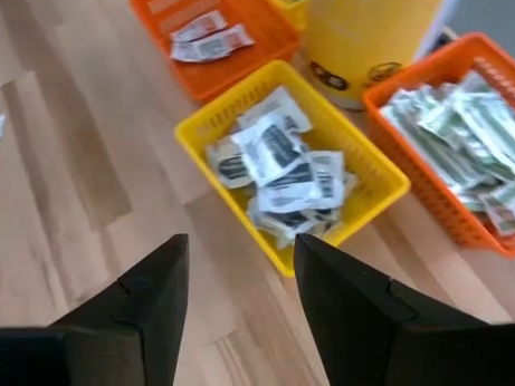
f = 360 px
Must the end effector translate rightward to align with the yellow basket near column 335, row 135?
Answer: yes
Must the end effector translate rightward to align with the orange basket near column 471, row 52?
Answer: yes
Looking at the wrist camera feed, what's the up/down separation between the orange basket near column 471, row 52 and the gripper's pointing line?
Answer: 54 mm up
Along the gripper's forward direction, how far do the fingertips have left to the orange basket near column 471, row 52?
Answer: approx. 217 mm
How much more must the gripper move forward for its fingers to be level with the yellow basket near column 335, row 135?
Answer: approx. 196 mm
